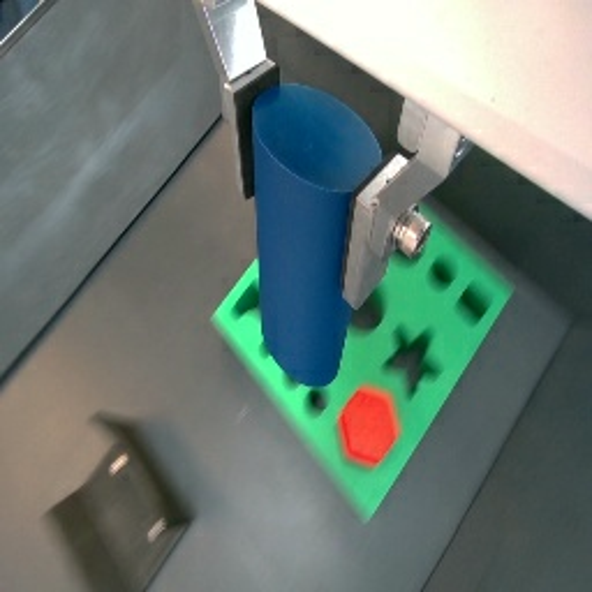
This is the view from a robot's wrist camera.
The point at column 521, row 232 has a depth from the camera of 40 cm.
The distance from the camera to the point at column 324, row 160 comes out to 12 cm.
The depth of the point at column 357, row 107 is 48 cm.
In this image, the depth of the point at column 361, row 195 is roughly 11 cm.
